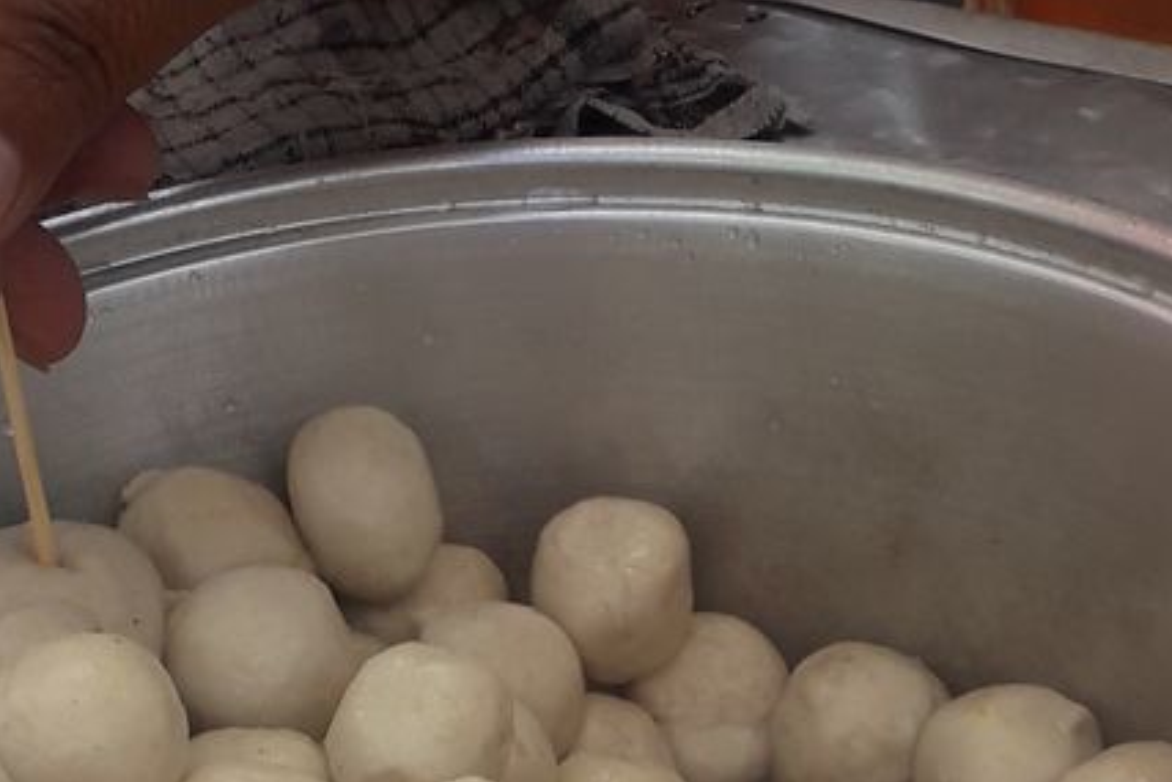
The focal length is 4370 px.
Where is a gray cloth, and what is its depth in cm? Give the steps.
Pixel: (446, 67)
Opposite edges: (141, 94), (780, 94)
Size in pixels = 780 - 141 = 639 px
True size ≈ 11.0 cm
Depth = focal length × true size / size in pixels = 4370 × 11.0 / 639 = 75.2 cm
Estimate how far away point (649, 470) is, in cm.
74.7
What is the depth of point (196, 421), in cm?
72.4
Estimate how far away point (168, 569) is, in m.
0.712
